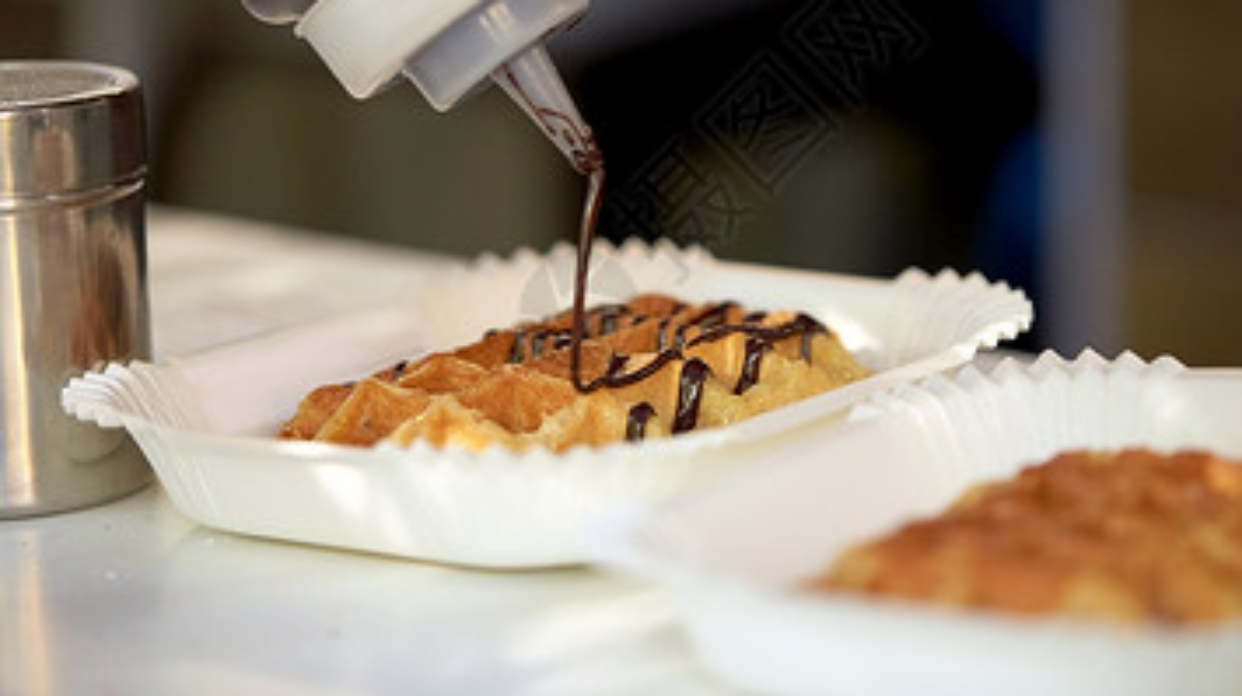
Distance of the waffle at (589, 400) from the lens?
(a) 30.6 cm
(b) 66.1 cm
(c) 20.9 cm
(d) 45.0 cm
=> (b) 66.1 cm
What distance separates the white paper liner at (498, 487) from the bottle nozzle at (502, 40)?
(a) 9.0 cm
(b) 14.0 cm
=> (a) 9.0 cm
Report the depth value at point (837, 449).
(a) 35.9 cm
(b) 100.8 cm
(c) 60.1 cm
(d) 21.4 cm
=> (c) 60.1 cm
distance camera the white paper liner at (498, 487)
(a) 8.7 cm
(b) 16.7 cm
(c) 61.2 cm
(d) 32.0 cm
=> (c) 61.2 cm
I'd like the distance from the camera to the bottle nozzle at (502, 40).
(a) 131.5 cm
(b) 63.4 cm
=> (b) 63.4 cm
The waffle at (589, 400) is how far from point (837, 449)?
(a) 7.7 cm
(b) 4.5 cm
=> (a) 7.7 cm
